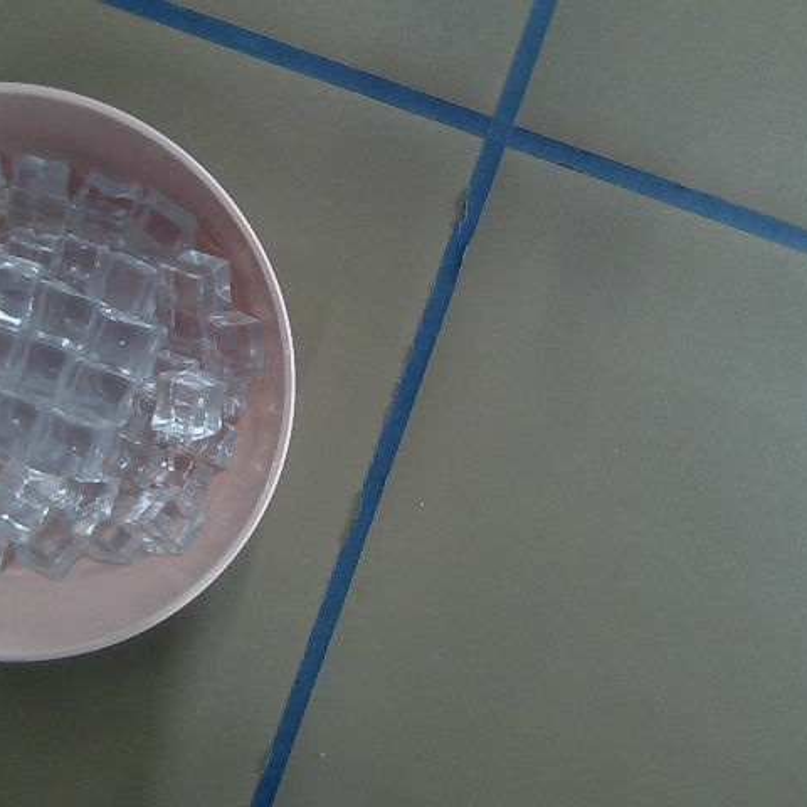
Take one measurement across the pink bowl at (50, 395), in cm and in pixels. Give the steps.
Real size ≈ 20.0 cm
Endpoints: (50, 89), (50, 658)
Size in pixels = 658 − 89 = 569 px
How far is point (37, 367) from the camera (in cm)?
31.2
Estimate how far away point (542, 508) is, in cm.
37.4
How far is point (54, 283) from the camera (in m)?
0.31
